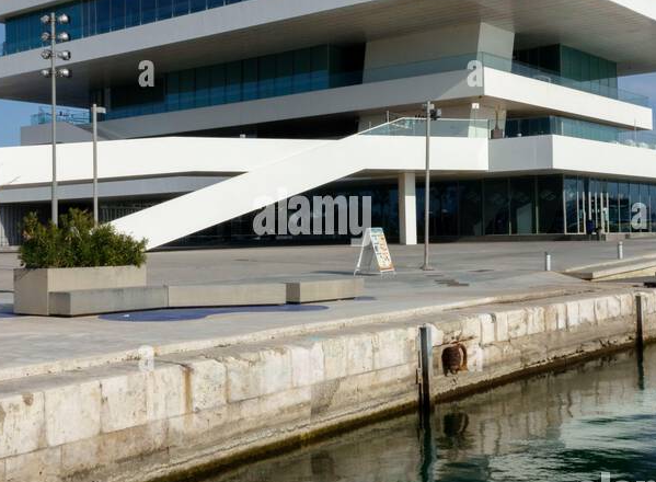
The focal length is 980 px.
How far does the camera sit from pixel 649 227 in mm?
52580

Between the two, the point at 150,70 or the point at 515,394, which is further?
the point at 150,70

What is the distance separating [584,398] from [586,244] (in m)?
25.1

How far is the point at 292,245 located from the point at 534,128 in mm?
12652

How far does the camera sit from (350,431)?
1378 centimetres

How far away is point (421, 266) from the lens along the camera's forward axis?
103ft

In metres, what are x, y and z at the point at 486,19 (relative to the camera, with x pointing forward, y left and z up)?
(45.24, -7.28, 10.16)

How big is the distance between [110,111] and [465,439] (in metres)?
51.2

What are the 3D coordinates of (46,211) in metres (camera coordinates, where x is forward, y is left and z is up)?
(58.86, 17.03, 1.75)

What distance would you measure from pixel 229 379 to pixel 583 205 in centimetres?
3778

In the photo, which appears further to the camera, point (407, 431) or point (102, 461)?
point (407, 431)

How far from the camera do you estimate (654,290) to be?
2472 cm

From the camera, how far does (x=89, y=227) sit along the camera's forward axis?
728 inches

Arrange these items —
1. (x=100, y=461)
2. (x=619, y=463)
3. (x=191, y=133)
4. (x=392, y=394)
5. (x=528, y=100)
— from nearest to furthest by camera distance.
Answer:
(x=100, y=461) → (x=619, y=463) → (x=392, y=394) → (x=528, y=100) → (x=191, y=133)

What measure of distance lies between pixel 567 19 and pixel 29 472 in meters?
41.0

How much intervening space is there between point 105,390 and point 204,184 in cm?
4049

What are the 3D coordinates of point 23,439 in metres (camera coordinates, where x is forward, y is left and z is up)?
(8.81, 2.77, -1.81)

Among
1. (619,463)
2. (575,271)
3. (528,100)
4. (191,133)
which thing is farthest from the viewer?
(191,133)

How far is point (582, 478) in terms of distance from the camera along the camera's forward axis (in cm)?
1152

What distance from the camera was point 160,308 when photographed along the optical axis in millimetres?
17722

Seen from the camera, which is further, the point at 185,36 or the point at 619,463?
the point at 185,36

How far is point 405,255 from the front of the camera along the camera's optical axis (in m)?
37.4

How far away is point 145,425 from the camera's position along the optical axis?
405 inches
